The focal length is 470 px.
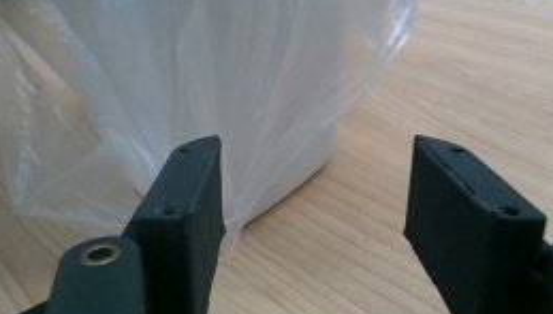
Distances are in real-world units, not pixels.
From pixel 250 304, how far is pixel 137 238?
0.127 meters

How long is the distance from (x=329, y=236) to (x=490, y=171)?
13.7cm

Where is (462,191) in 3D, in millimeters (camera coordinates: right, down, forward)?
(32, 6, 80)

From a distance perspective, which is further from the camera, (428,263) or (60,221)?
(60,221)

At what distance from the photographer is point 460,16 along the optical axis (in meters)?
0.417

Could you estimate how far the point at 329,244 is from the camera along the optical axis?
0.696 ft

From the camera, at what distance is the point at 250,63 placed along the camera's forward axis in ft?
0.537

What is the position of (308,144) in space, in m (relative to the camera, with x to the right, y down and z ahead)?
(0.015, -0.006, 0.218)

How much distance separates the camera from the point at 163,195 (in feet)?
0.257

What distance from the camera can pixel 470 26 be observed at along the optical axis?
0.399 metres

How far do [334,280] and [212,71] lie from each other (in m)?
0.101

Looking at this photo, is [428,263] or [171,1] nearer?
[428,263]

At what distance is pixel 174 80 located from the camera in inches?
6.03

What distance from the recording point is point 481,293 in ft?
0.246

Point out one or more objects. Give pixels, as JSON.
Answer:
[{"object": "thin clear bag", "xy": [188, 30]}]

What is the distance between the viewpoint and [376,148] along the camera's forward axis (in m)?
0.267

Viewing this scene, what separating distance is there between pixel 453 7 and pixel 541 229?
413 millimetres

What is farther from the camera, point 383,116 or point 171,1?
point 383,116
